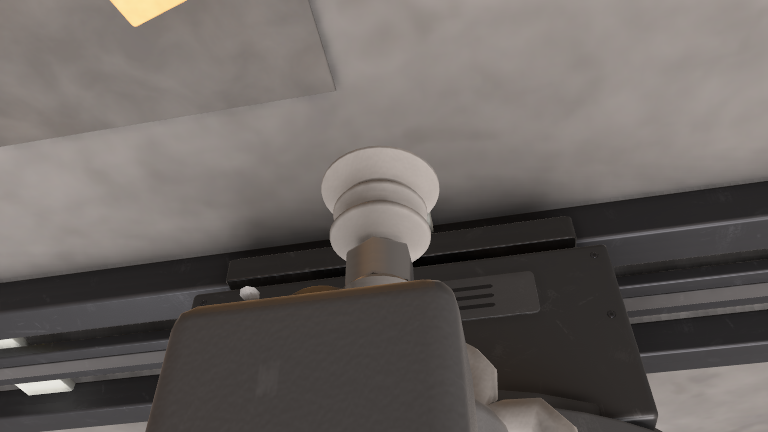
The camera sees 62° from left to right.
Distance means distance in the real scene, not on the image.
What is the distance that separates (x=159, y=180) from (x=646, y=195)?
1.333 feet

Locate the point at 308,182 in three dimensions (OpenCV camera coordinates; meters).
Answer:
(-0.062, -0.028, 0.527)

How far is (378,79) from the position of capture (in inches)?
17.80

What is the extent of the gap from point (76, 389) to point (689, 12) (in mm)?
749

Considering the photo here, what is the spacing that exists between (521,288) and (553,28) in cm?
17.9

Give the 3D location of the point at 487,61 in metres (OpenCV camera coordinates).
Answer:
(0.071, -0.107, 0.441)

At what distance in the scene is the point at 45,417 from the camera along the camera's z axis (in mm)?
756

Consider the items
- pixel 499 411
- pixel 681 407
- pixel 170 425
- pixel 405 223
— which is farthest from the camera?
pixel 681 407

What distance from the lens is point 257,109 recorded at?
1.546ft

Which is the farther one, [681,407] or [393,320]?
[681,407]

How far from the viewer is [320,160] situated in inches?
20.04

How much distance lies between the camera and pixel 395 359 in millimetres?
61

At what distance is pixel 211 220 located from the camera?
1.840 ft

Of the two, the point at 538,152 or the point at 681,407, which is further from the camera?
the point at 681,407

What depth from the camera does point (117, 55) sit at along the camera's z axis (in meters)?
0.43

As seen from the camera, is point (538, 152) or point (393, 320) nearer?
point (393, 320)

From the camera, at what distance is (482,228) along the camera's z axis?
520 millimetres

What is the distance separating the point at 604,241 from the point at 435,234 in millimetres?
138

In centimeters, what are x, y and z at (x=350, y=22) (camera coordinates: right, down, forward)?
(-2.2, -12.7, 41.9)

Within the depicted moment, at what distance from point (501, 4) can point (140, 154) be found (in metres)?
0.30

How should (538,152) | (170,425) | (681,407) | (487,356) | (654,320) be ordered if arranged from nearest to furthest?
(170,425)
(487,356)
(538,152)
(654,320)
(681,407)

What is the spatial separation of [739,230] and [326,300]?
1.746ft

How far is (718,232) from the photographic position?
1.688 feet
